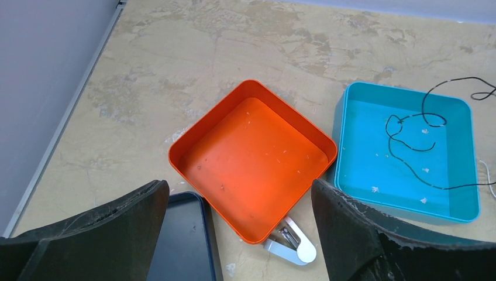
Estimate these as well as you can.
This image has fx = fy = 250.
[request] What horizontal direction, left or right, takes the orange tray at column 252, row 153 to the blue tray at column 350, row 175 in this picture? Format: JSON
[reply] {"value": "right"}
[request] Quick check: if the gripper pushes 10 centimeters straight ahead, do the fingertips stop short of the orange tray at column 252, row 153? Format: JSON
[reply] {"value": true}
